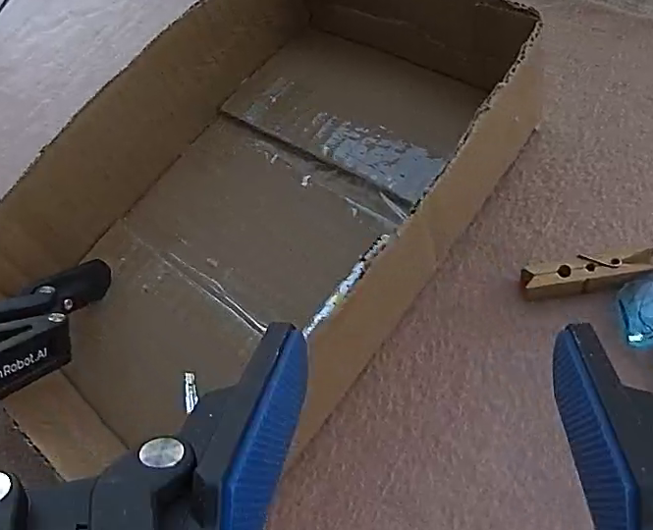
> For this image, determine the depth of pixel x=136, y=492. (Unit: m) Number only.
0.075
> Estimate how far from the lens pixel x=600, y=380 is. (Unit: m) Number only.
0.089
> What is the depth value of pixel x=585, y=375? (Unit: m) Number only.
0.091
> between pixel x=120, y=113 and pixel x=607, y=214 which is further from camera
pixel x=120, y=113
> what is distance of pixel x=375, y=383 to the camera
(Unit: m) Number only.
0.241
